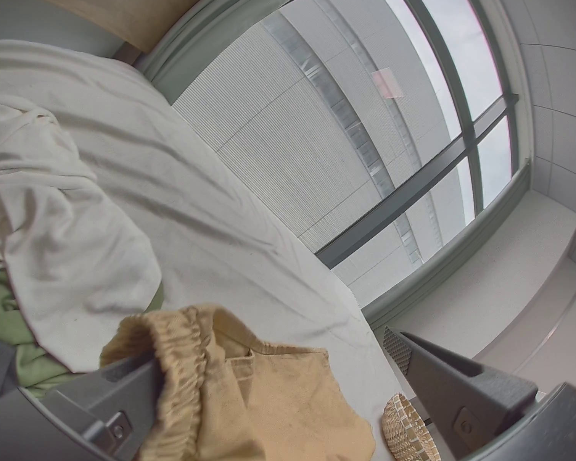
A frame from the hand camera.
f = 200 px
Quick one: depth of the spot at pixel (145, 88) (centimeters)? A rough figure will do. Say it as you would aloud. Fifty-five centimetres
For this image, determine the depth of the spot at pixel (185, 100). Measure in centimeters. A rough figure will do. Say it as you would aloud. Eighty-two centimetres
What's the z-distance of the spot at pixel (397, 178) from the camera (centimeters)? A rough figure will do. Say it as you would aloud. One hundred thirty-one centimetres
